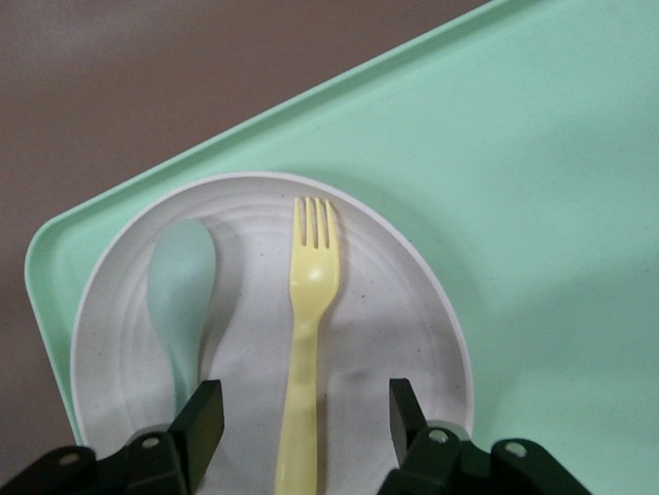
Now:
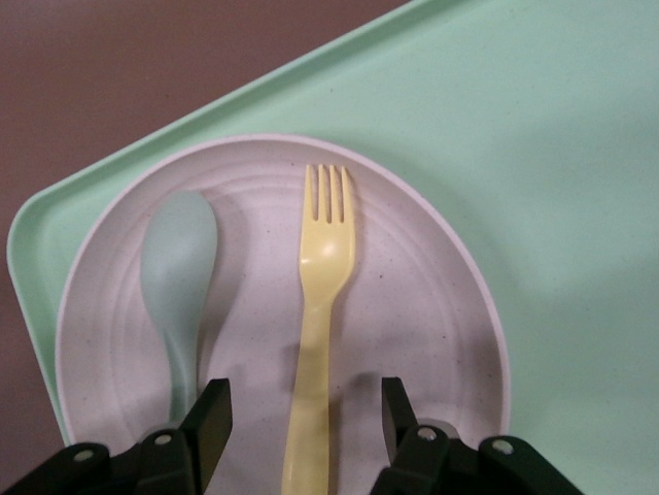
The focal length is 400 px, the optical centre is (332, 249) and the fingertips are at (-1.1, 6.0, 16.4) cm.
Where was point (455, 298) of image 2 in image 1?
[428, 316]
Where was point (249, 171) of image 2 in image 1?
[244, 201]
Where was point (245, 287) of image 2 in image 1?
[241, 305]
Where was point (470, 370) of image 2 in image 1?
[440, 379]
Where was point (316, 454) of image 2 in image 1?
[306, 455]
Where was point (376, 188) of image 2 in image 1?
[357, 218]
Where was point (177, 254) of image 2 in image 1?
[180, 275]
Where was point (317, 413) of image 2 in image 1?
[307, 417]
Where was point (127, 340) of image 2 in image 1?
[134, 353]
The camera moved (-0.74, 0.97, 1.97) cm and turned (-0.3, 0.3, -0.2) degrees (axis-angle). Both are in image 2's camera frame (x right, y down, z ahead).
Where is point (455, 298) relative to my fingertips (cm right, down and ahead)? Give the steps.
Same point in image 1: (428, 316)
Lens distortion: small
Without the rotation = (428, 316) rotated by (0.3, -0.3, 0.2) degrees = (425, 314)
Disparity in x = 425 - 455 = -30 px
Pixels from centre = 425 - 332 = 93 px
Depth = (focal length · move right - pixels from centre · move ahead) / disparity = (400 · (-0.74) - 93 · 1.97) / (-30) = (-296 - 183.21) / (-30) = -479.21 / (-30) = 16.0 cm
Right of the camera = (x - centre x) · depth / focal length = (455 - 332) · 16.0 / 400 = 4.9 cm
Down from the camera = (y - centre y) · depth / focal length = (298 - 249) · 16.0 / 400 = 2.0 cm
Offset = (right, down, depth) - fingertips = (4.9, 2.0, 16.0) - (-1.1, 6.0, 16.4) = (6.0, -4.0, -0.4) cm
Between the fingers? no
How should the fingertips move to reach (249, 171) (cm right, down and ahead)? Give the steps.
Same point in image 1: (244, 201)
Lens distortion: small
Without the rotation = (244, 201) rotated by (0.3, -0.3, 0.2) degrees = (242, 199)
Disparity in y = 199 - 171 = 28 px
Pixels from centre = 199 - 249 = -50 px
Depth = (focal length · move down - pixels from centre · move ahead) / disparity = (400 · 0.97 - (-50) · 1.97) / 28 = (388 - (-98.5)) / 28 = 486.5 / 28 = 17.4 cm
Right of the camera = (x - centre x) · depth / focal length = (249 - 332) · 17.4 / 400 = -3.6 cm
Down from the camera = (y - centre y) · depth / focal length = (171 - 249) · 17.4 / 400 = -3.4 cm
Offset = (right, down, depth) - fingertips = (-3.6, -3.4, 17.4) - (-1.1, 6.0, 16.4) = (-2.5, -9.4, 1.0) cm
Between the fingers? no
